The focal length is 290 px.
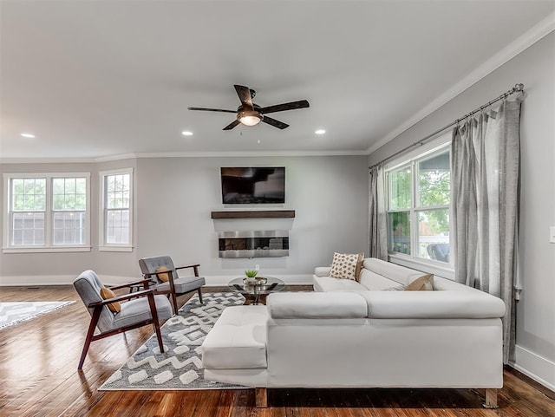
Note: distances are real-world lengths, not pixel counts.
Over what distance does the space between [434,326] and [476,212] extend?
4.62 feet

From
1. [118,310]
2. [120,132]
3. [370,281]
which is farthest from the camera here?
[120,132]

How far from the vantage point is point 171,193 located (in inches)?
235

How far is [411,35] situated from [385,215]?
10.5ft

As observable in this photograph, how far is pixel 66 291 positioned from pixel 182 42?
5.48 meters

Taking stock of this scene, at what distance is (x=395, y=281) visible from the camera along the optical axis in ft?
11.3

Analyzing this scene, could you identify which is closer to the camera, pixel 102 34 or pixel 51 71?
pixel 102 34

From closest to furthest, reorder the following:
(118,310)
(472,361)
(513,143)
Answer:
1. (472,361)
2. (513,143)
3. (118,310)

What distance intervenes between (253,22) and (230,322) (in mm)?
2363

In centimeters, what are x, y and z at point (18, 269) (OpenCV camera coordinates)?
(-558, 131, 626)

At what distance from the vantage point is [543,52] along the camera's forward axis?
2.24 metres

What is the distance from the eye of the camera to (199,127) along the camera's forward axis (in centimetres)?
443

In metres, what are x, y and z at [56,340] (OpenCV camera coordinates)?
(-2.47, 1.48, 3.25)

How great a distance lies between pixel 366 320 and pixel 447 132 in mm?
2543

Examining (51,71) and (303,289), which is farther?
(303,289)

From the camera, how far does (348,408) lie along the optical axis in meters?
2.01

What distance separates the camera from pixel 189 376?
2.42 m

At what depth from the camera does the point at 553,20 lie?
2102 millimetres

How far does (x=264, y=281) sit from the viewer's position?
3922 mm

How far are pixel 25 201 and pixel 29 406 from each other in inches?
234

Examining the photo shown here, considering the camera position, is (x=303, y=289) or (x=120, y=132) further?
(x=303, y=289)

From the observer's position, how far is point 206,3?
74.9 inches

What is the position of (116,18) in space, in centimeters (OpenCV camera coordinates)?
(-113, -133, 203)
